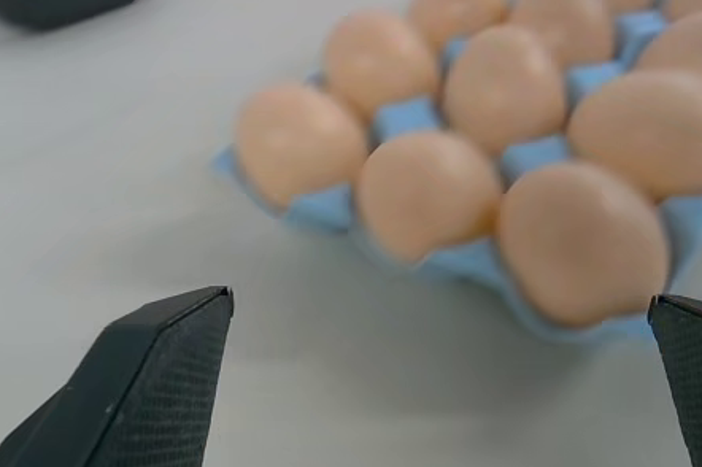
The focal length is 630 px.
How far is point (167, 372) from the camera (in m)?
0.07
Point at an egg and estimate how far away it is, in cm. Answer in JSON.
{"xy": [583, 247], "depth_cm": 14.1}
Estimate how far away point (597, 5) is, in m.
0.21
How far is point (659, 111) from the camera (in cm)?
16.7
